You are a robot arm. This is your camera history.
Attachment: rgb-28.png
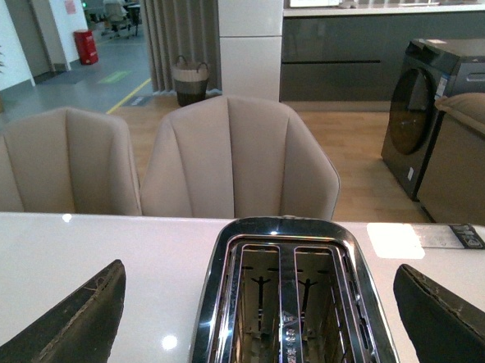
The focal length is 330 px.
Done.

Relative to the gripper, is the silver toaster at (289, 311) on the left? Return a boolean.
False
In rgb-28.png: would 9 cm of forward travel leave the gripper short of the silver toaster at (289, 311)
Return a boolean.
True
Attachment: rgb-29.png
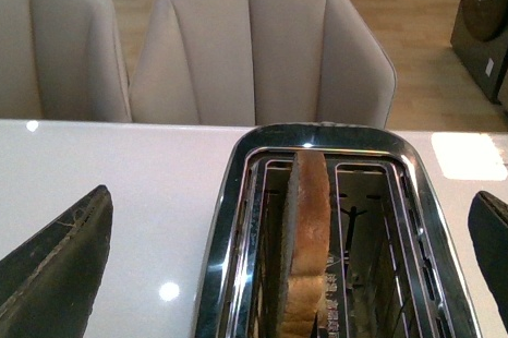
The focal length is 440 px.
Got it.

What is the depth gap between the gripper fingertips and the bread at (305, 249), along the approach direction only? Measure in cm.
8.0 cm.
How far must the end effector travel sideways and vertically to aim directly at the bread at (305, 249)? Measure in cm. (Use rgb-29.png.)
Right by 1.8 cm / down by 10.5 cm.
